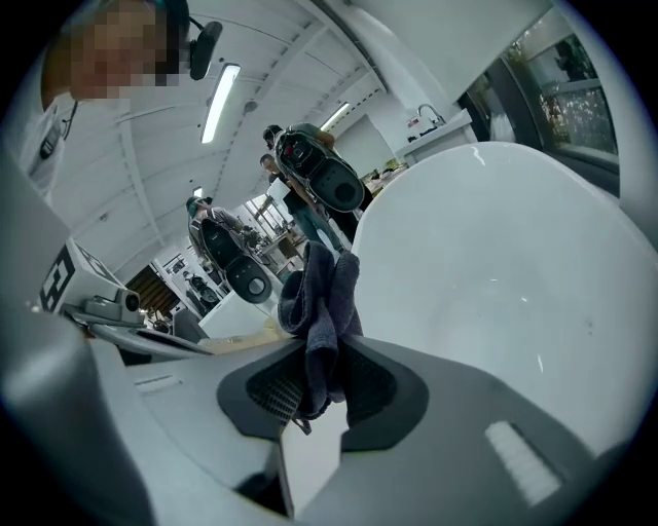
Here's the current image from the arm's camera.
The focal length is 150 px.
Which of point column 313, row 173 and the dark blue cloth at column 322, row 299 is at the front, depth-wise?
Answer: The dark blue cloth at column 322, row 299.
What is the direct line distance between point column 327, row 199 and point column 241, row 144? Round it.
Answer: 310 cm.
Measured from the camera, is point column 244, row 331 farther than point column 405, row 335?
Answer: Yes.
